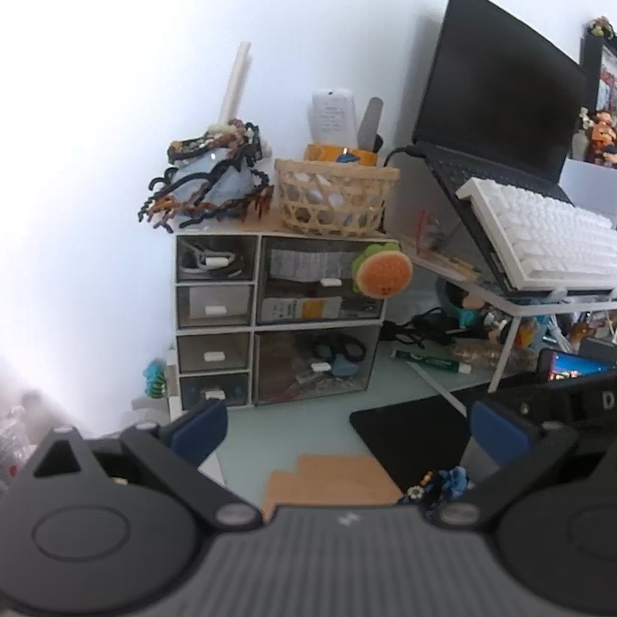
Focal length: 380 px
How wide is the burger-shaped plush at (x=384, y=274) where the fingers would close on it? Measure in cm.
6 centimetres
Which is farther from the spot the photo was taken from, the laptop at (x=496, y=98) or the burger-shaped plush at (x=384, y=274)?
the laptop
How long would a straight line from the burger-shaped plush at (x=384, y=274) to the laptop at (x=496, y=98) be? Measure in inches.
14 inches
